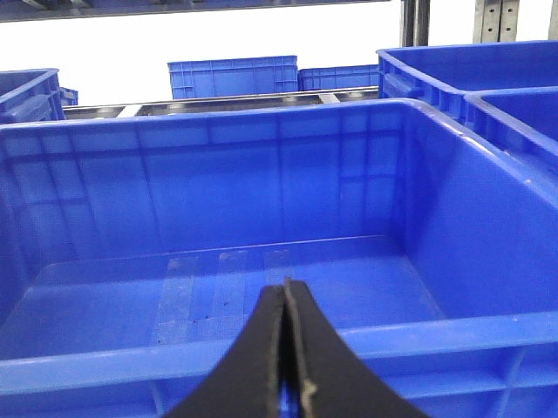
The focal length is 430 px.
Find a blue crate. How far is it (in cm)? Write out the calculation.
Location: (266, 74)
Endpoints: (171, 80), (296, 73)
Span in the image = sqrt((296 - 171)**2 + (80 - 73)**2) = 125 px
True span ~ 36.7 cm
Depth = focal length * true span / span in the image = 430 * 36.7 / 125 = 126.2 cm
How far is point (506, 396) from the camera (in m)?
0.174
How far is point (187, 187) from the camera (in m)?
0.437
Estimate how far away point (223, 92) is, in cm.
126.6
